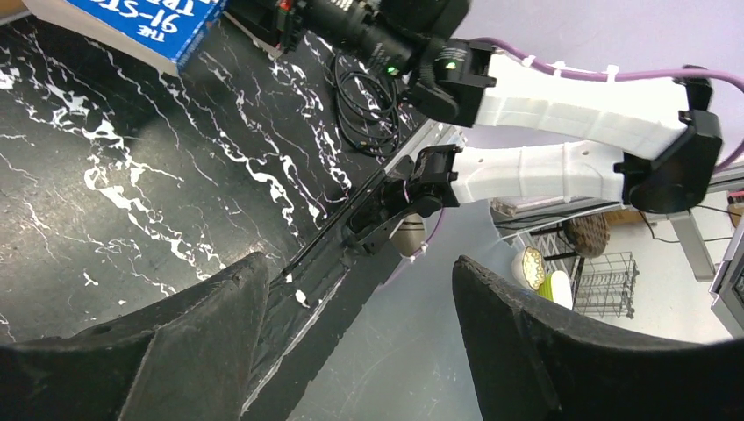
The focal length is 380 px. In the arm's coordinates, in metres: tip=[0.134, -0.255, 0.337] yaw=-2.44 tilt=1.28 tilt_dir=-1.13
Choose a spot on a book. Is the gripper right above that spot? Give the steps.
Book: at (156, 30)
Where the gripper would land: (149, 302)
Gap right in the image ≈ -0.061 m
Gap up in the image ≈ 0.198 m
Image right, in the arm's axes = (cos(yaw), sin(yaw)) = (cos(-2.44), sin(-2.44)) = (-0.764, -0.645)
Image up, in the arm's axes = (-sin(yaw), cos(yaw)) = (0.645, -0.764)
Move = gap right × image right + gap up × image up = -0.061 × (-0.764, -0.645) + 0.198 × (0.645, -0.764) = (0.174, -0.112) m
Target = tip + move = (0.134, -0.255) + (0.174, -0.112) = (0.308, -0.367) m
Distance to move = √(0.174² + (-0.112)²) = 0.207 m
Lined up (within 0.02 m)? 0.207 ≥ 0.02, so no
